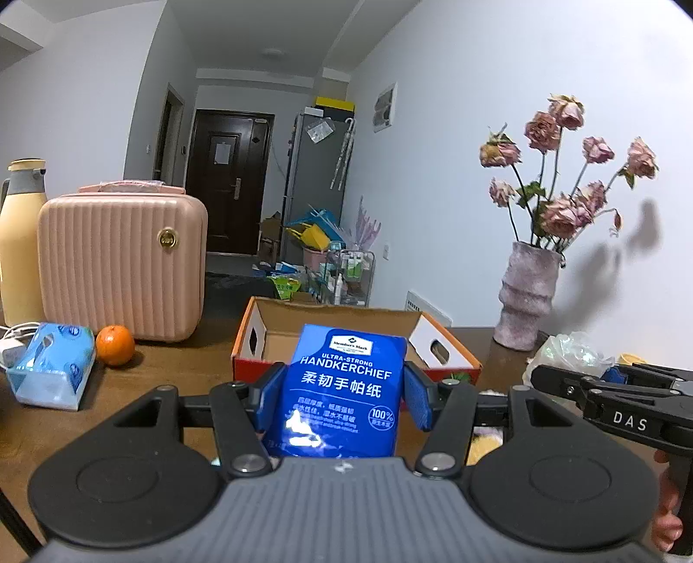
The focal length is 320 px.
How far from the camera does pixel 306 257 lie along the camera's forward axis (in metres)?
2.777

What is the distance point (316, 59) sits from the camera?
3.130 meters

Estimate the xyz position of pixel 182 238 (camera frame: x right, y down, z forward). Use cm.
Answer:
(-23.0, -7.3, 41.6)

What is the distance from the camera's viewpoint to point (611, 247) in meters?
0.589

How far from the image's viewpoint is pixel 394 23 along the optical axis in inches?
75.49

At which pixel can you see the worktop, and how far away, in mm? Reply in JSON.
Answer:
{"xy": [173, 368], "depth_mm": 409}

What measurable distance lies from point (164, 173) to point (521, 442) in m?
4.198

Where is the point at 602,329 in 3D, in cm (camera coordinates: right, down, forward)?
(63.4, 9.8, 60.7)

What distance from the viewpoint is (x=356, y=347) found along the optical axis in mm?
145

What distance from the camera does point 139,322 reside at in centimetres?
42.8

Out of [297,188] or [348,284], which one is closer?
[348,284]

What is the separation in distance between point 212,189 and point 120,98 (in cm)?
239.7

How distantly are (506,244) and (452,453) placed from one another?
43.07 inches

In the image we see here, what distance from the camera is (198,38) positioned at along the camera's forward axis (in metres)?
2.457

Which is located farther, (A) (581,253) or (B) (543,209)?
(A) (581,253)

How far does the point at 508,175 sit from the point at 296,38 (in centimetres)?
293.2

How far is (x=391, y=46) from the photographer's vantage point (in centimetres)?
201.1

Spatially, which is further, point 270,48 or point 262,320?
point 270,48
